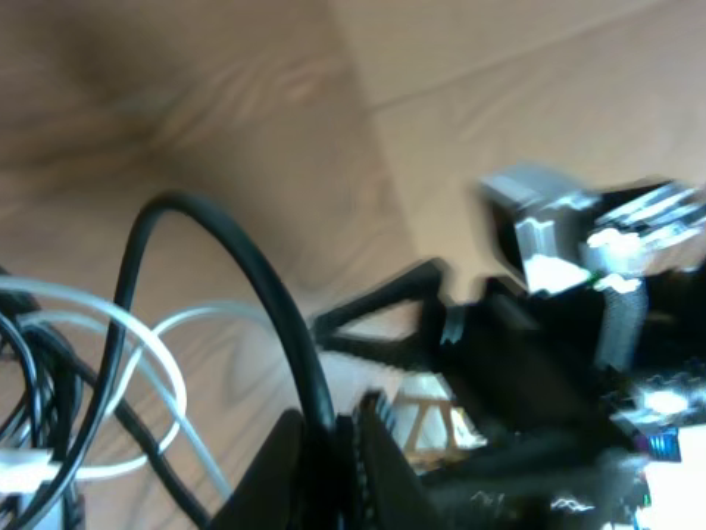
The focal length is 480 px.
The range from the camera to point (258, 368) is 459 mm.
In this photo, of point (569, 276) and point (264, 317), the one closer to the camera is point (569, 276).
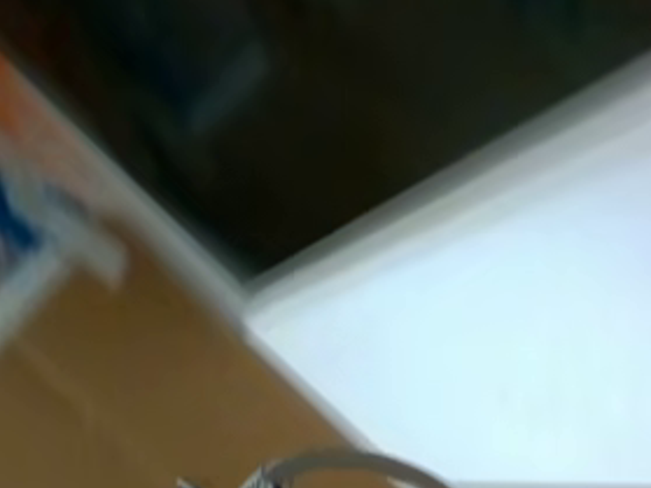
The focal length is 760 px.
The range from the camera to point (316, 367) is 998 mm.
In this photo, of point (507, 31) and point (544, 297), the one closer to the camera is point (544, 297).
